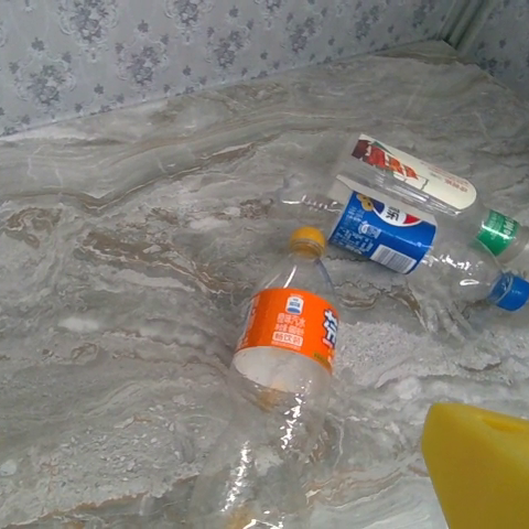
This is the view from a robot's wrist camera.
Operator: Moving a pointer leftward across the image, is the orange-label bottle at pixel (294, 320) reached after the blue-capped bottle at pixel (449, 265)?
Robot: Yes.
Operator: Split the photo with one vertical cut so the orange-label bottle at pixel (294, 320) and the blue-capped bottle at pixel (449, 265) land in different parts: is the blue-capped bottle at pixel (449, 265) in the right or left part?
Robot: Right.
